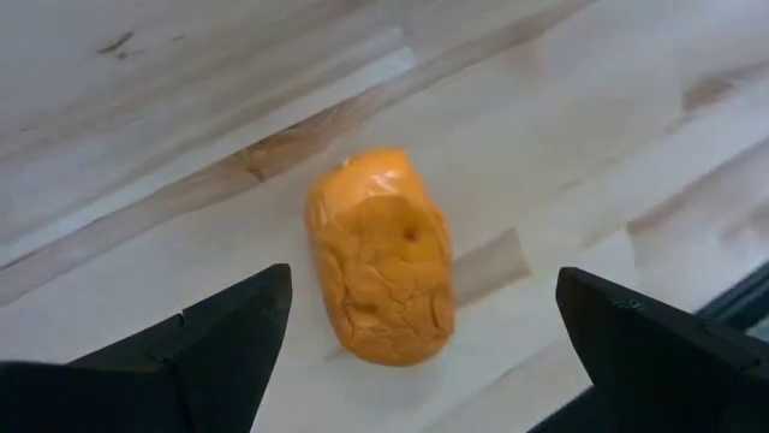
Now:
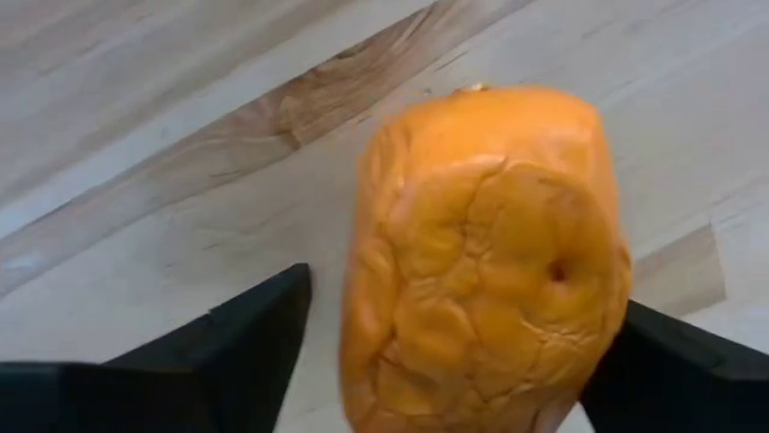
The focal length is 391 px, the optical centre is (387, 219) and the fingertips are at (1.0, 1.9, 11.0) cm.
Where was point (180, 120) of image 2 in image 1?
[188, 164]
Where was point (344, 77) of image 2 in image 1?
[294, 139]
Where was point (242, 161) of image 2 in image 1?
[226, 188]
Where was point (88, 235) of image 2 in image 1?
[120, 236]
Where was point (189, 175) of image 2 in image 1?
[191, 197]
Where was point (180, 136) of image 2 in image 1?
[187, 173]
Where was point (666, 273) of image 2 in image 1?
[493, 257]
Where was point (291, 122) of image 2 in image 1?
[259, 164]
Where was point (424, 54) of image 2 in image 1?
[342, 127]
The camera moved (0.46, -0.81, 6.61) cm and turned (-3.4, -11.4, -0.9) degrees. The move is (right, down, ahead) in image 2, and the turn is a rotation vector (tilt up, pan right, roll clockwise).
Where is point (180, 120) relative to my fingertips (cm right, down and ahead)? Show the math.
Match in image 1: (188, 164)
Lens distortion: small
Without the rotation = (188, 164) rotated by (3.4, 11.4, 0.9) degrees = (278, 143)
Parallax in x = 278 − 180 = 98 px
Pixels from centre = 278 − 387 = -109 px
Depth = (focal length × move right − pixels from centre × move ahead) ÷ parallax = (391 × 0.46 − (-109) × 6.61) ÷ 98 = (179.86 − (-720.49)) ÷ 98 = 900.35 ÷ 98 = 9.2 cm
Right of the camera = (x − centre x) × depth ÷ focal length = (180 − 387) × 9.2 ÷ 391 = -4.9 cm
Down from the camera = (y − centre y) × depth ÷ focal length = (120 − 219) × 9.2 ÷ 391 = -2.3 cm
Offset = (right, down, depth) − fingertips = (-4.9, -2.3, 9.2) − (1.0, 1.9, 11.0) = (-5.9, -4.2, -1.8) cm
Is that point where the fingertips would close? no
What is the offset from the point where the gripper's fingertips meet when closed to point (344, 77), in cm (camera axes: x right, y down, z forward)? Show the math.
Match in image 1: (294, 139)
Lens distortion: small
Without the rotation = (294, 139) rotated by (3.4, 11.4, 0.9) degrees = (374, 116)
Parallax in y = 116 − 77 = 39 px
Pixels from centre = 116 − 219 = -103 px
Depth = (focal length × move down − pixels from centre × move ahead) ÷ parallax = (391 × (-0.81) − (-103) × 6.61) ÷ 39 = (-316.71 − (-680.83)) ÷ 39 = 364.12 ÷ 39 = 9.3 cm
Right of the camera = (x − centre x) × depth ÷ focal length = (344 − 387) × 9.3 ÷ 391 = -1.0 cm
Down from the camera = (y − centre y) × depth ÷ focal length = (77 − 219) × 9.3 ÷ 391 = -3.4 cm
Offset = (right, down, depth) − fingertips = (-1.0, -3.4, 9.3) − (1.0, 1.9, 11.0) = (-2.0, -5.3, -1.7) cm
Is that point where the fingertips would close? no
